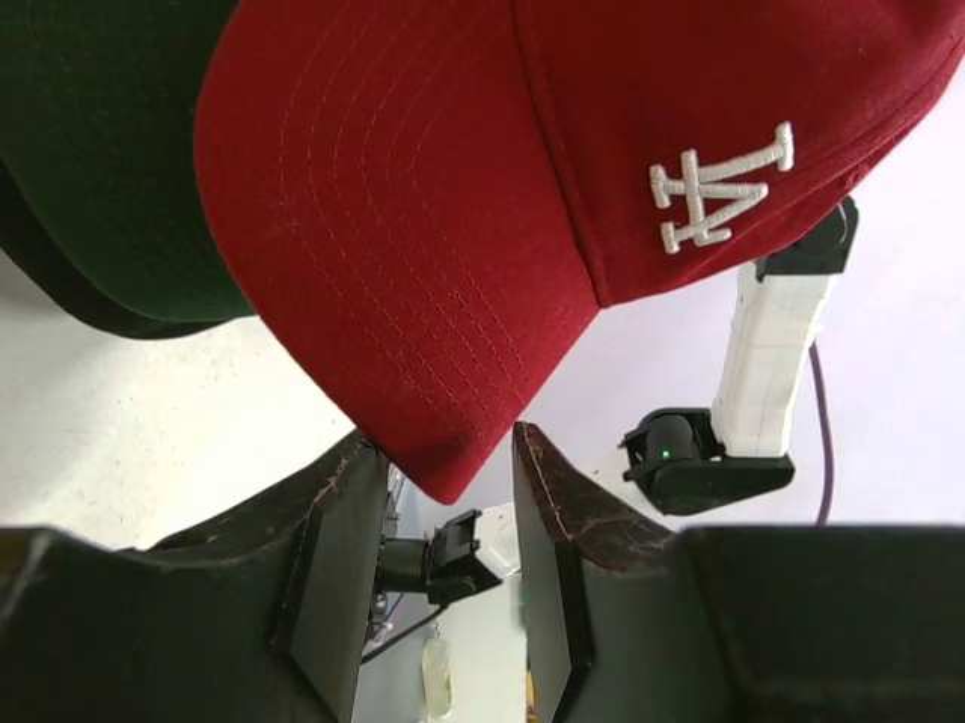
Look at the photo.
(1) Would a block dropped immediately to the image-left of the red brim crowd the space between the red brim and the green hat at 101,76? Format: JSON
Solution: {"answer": "yes"}
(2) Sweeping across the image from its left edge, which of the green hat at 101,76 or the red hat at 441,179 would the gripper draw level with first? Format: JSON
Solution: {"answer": "the green hat"}
